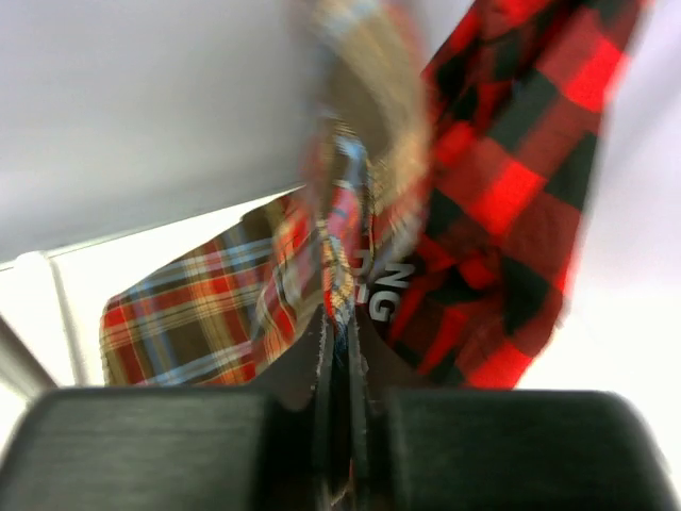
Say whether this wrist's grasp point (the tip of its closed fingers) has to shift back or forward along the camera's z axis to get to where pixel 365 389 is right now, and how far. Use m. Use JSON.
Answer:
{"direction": "back", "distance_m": 0.071}

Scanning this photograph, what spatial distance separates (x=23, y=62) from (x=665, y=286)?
704 millimetres

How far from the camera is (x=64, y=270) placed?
0.47 metres

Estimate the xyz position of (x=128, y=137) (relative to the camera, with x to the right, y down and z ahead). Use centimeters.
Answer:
(-23.5, -13.3, 44.9)

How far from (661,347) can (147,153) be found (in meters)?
0.69

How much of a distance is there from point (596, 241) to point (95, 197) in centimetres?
64.5

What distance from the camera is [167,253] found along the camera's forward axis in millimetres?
517

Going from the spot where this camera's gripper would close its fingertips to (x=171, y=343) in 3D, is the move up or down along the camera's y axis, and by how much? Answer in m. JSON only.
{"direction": "down", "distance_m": 0.073}

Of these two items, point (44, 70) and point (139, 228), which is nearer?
point (44, 70)

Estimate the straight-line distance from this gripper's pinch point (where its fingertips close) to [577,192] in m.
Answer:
0.16

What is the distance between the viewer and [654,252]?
19.75 inches

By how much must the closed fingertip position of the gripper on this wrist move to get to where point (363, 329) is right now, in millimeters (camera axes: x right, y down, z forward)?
(7, 0, -34)

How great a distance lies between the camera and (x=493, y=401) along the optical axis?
33 mm

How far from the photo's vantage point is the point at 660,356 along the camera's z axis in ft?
1.77

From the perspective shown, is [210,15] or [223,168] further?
[223,168]

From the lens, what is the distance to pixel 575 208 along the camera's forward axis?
223mm

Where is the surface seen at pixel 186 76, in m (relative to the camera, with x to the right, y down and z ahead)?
(-0.161, -0.187, 0.421)

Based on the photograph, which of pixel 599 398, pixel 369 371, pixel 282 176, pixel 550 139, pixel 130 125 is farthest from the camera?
pixel 282 176

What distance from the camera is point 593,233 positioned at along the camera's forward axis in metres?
0.56

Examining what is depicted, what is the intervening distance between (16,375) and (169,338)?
8.25 inches

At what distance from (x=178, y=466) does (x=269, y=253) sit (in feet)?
1.56

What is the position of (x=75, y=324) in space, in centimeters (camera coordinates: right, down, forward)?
(-29.3, 6.9, 44.8)

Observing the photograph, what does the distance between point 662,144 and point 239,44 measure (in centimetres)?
47.0

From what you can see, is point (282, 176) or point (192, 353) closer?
point (192, 353)

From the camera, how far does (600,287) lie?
577 mm

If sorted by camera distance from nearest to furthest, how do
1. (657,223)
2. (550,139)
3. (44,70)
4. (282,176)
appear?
(550,139) < (44,70) < (657,223) < (282,176)

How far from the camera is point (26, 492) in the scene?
0.096 ft
